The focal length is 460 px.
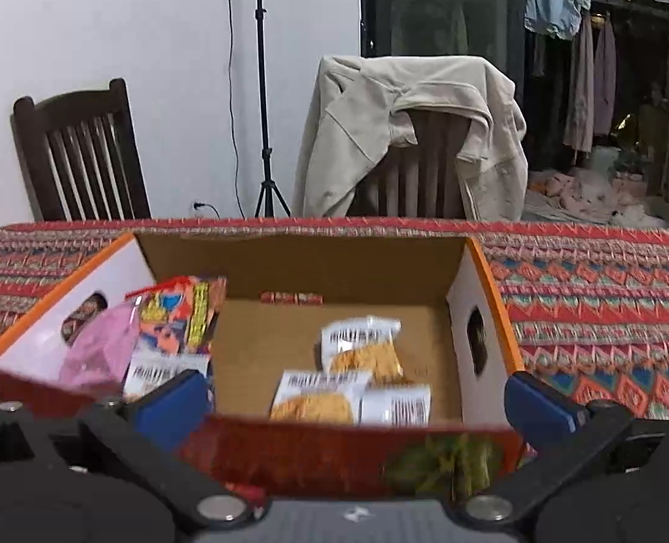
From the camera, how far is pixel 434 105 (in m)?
1.035

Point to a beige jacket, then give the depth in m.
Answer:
[406,132], 1.080 m

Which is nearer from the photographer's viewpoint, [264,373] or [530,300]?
[264,373]

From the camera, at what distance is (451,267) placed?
1.307 feet

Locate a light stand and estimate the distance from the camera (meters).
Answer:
(262, 27), 1.561 meters

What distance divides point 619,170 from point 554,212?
1007 mm

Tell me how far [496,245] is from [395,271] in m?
0.195

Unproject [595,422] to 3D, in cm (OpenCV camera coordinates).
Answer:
(5.1, 3.0, 7.5)

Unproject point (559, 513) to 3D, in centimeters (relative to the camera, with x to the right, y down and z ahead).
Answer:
(3.0, 3.3, 5.0)

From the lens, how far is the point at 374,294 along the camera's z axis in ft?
1.373

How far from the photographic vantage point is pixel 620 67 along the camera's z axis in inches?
106.29

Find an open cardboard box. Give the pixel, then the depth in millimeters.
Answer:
(332, 263), 411 millimeters

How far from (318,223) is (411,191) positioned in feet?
2.002

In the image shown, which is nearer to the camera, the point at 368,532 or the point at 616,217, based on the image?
the point at 368,532

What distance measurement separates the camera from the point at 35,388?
21.8 cm

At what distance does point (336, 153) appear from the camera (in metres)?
1.086

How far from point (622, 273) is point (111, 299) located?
0.539m

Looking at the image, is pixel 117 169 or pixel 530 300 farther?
pixel 117 169

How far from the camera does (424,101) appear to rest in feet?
3.392

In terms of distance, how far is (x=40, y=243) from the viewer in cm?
60.8
